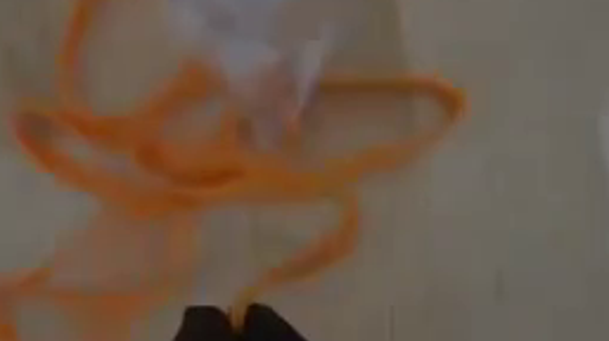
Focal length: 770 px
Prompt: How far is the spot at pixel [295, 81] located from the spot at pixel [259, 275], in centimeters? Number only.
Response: 4.7

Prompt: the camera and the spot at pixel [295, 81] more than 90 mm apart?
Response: Yep.

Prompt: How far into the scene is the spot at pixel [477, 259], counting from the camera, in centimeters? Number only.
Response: 18.7

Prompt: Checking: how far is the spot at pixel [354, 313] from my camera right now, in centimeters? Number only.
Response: 18.2

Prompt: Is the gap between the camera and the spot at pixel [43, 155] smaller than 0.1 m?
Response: Nope.

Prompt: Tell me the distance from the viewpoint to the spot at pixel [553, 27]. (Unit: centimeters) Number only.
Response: 19.5

